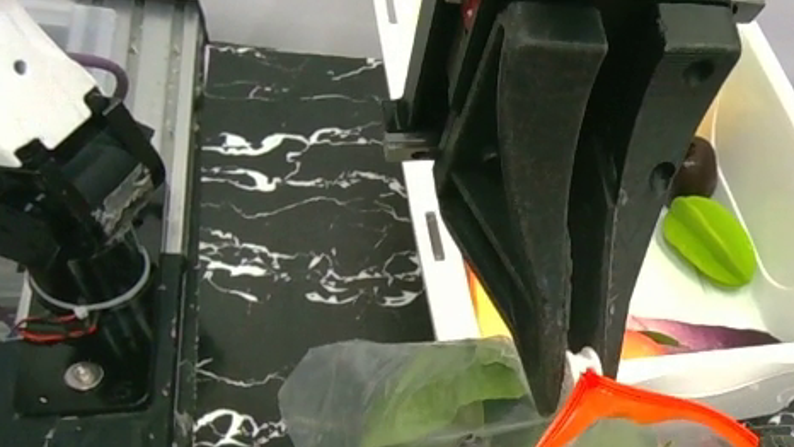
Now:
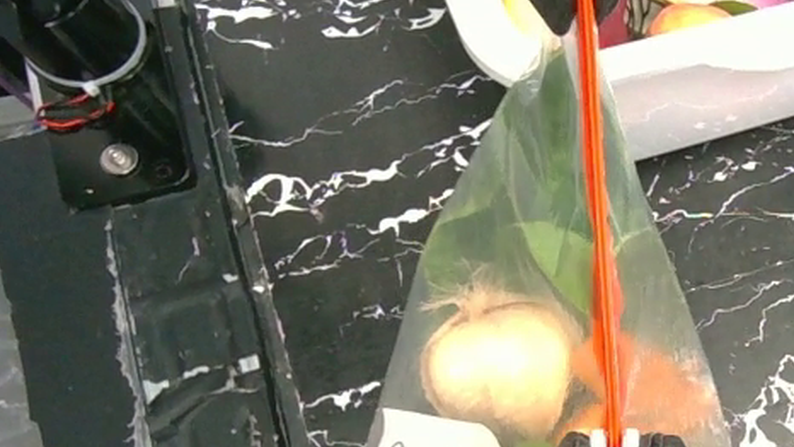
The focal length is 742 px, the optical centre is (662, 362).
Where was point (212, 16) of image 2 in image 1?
[211, 267]
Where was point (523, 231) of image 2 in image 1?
out of view
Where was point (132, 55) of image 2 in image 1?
[130, 289]
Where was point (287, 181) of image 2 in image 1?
[237, 418]
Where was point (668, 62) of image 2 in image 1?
hidden
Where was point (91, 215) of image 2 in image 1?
[35, 422]
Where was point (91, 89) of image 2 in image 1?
[80, 312]
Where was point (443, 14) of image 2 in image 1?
[417, 297]
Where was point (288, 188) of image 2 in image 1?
[237, 424]
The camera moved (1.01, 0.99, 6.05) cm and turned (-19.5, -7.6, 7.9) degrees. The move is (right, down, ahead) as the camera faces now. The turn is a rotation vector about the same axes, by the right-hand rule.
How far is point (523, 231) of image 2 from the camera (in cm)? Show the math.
Same point in image 1: out of view, so can't triangulate
Estimated depth: about 19.0 cm
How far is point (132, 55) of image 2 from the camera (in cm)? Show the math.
Same point in image 1: (130, 289)
Lens distortion: too large to triangulate
Estimated depth: about 42.8 cm
